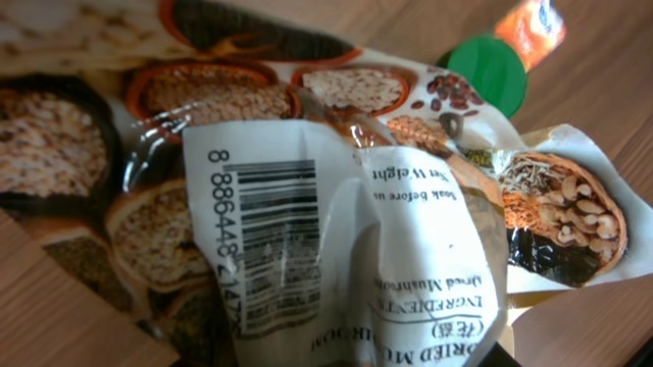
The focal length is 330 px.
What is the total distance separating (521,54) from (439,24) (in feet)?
0.264

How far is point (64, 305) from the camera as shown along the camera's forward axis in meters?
0.271

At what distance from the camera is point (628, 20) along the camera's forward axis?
1.163ft

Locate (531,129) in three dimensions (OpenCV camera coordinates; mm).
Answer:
(210, -57, 340)

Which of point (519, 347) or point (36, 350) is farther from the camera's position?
point (519, 347)

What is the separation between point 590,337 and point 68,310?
0.517 metres

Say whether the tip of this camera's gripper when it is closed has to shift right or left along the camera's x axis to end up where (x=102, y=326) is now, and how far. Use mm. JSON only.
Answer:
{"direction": "left", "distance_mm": 189}

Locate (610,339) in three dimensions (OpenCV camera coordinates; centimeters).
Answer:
(31.6, 17.4, 36.6)

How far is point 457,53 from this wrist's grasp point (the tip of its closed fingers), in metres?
0.207

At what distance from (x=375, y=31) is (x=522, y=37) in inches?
5.31

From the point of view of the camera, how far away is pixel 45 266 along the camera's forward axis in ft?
0.877

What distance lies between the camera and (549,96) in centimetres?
34.2

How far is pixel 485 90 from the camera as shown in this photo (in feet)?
0.775

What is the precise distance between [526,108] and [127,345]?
437 mm

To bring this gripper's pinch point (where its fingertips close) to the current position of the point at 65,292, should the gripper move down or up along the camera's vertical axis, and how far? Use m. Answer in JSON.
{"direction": "down", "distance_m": 0.055}

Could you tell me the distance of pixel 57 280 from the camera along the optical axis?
0.269m

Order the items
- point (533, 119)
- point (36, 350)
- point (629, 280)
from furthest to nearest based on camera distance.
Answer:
point (629, 280), point (533, 119), point (36, 350)

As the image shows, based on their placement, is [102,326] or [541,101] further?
[541,101]

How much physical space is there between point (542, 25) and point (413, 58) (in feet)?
0.403

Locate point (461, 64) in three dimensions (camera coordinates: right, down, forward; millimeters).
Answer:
(94, -85, 232)

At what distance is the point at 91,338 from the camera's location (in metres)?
0.276

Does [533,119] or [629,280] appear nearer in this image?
[533,119]

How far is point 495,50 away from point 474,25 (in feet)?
0.356

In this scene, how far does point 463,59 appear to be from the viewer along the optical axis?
0.232 meters

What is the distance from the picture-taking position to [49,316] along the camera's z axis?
270mm

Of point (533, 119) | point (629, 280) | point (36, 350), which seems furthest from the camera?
point (629, 280)

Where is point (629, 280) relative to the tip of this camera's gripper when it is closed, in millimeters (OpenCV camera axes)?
(343, 75, 277)
